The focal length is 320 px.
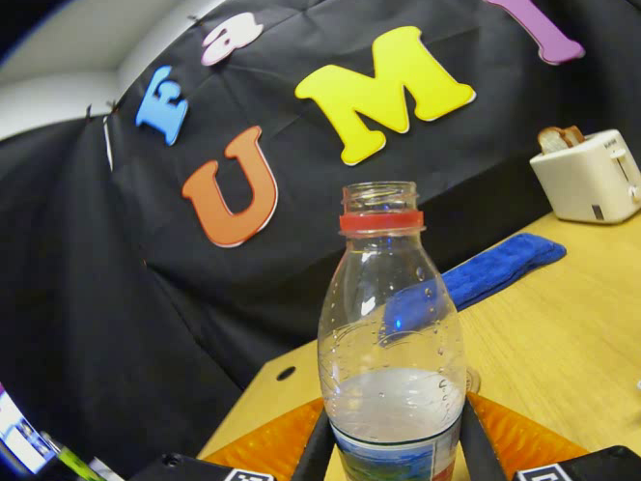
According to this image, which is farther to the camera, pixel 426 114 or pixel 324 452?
pixel 426 114

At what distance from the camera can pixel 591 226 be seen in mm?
390

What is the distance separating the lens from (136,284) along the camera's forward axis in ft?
2.677

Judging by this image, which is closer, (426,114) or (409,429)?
(409,429)

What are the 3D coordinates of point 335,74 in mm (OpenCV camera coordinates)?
(7, -441, 632)

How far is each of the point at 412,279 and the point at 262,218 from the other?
2.274ft

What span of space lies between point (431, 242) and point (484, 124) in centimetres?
31.2

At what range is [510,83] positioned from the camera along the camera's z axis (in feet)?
1.627

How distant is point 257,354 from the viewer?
83.7 cm

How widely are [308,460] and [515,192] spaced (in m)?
0.649

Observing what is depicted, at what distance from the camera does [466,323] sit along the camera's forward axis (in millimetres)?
381

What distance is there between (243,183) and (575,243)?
0.751 m

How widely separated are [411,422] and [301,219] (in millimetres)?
644

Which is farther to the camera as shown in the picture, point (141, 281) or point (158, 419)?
point (141, 281)

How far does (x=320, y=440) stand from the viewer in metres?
0.096

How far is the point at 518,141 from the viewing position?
1.693ft

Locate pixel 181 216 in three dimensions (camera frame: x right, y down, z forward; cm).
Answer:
(-41.7, -8.7, 85.6)

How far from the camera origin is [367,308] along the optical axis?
0.314ft

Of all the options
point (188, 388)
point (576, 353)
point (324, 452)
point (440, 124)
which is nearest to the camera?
point (324, 452)

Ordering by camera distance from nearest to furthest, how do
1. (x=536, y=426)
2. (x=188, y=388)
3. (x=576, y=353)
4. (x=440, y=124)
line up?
1. (x=536, y=426)
2. (x=576, y=353)
3. (x=440, y=124)
4. (x=188, y=388)

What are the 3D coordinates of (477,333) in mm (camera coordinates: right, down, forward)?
(198, 136, 342)

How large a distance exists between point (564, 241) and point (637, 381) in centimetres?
36.4

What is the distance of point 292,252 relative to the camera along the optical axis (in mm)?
731
